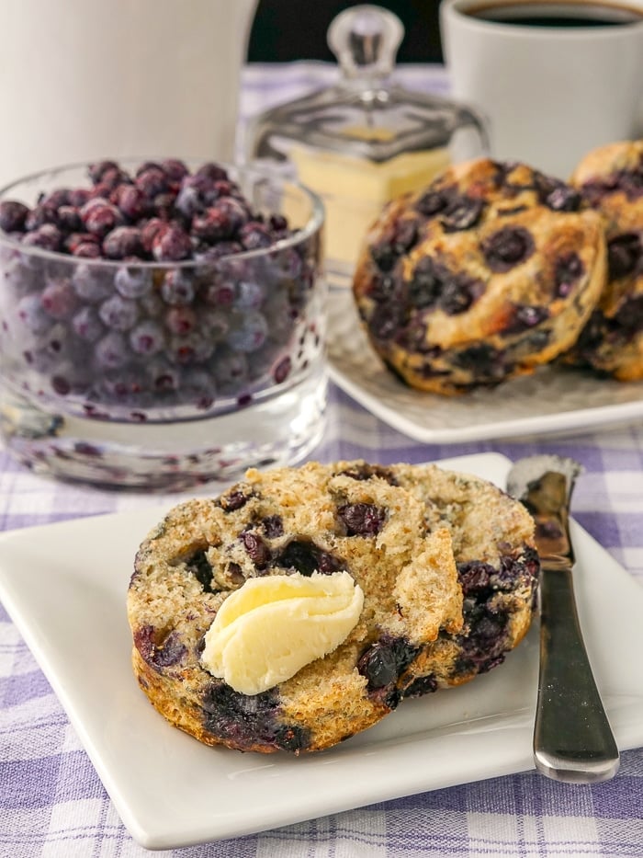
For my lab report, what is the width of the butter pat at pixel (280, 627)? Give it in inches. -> 0.9 inches.
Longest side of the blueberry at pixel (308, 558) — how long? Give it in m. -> 0.016 metres.
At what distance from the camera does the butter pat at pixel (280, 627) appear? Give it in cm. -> 38.2 centimetres.
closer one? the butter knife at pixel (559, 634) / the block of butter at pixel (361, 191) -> The butter knife.
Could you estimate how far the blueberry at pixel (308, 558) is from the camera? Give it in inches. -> 16.5 inches.
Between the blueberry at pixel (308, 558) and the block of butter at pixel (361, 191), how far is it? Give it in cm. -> 29.3 centimetres.
